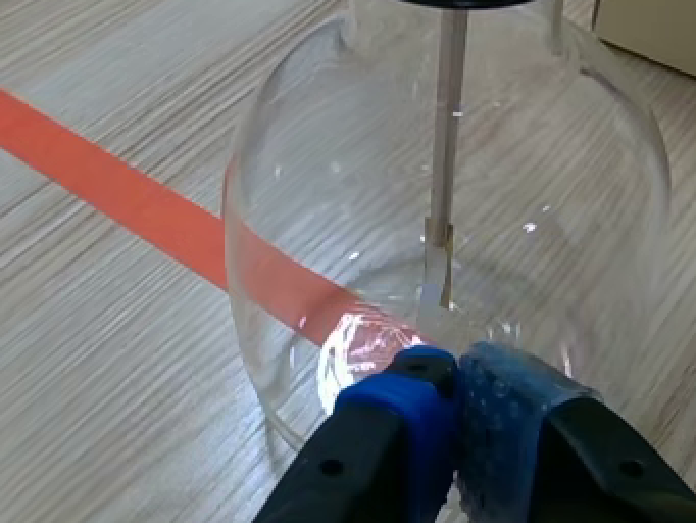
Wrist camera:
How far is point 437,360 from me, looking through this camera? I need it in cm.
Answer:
about 12 cm
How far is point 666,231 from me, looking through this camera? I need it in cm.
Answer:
about 24 cm
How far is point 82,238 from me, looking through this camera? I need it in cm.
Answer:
about 25 cm
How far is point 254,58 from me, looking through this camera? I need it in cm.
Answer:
about 31 cm
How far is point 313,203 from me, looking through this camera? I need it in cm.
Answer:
about 14 cm
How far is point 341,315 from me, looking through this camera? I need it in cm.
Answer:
about 15 cm
